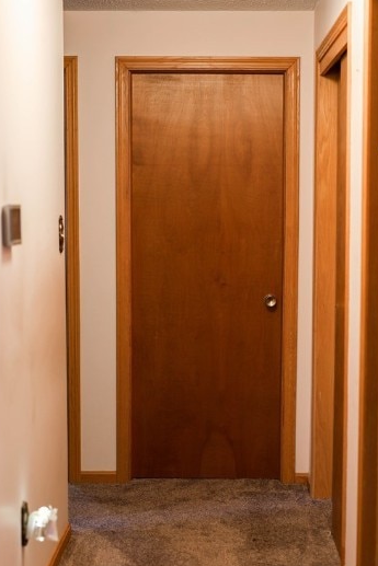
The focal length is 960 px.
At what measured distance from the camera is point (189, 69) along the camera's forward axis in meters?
4.67

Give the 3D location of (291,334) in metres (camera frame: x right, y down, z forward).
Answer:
(0.51, 0.25, 4.73)

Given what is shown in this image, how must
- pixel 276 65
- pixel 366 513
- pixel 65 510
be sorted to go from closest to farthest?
pixel 366 513 → pixel 65 510 → pixel 276 65

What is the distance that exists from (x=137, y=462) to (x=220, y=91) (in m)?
1.89

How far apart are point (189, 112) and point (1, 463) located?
2550mm

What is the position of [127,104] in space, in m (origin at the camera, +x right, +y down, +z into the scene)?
(-0.29, -0.86, 4.68)

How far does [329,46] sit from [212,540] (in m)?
2.08

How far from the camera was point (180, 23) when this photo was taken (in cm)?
465

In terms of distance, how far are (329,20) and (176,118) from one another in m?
0.98

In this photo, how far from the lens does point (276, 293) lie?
4769mm

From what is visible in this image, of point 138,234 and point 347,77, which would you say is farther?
point 138,234

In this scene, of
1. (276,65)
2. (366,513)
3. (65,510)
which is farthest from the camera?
(276,65)

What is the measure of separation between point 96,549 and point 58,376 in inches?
28.3

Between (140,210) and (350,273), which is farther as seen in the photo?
(140,210)

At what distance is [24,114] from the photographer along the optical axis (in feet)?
9.96

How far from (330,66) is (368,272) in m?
1.44

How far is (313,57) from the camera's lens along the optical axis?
4.61 meters

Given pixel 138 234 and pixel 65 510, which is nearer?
pixel 65 510

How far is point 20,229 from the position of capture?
9.35 feet

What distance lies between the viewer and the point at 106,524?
13.5 ft

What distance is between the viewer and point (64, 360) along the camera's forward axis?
386 centimetres

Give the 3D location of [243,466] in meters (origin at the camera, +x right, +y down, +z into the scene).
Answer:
(0.28, 0.93, 4.84)

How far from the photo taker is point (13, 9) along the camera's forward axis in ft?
9.40
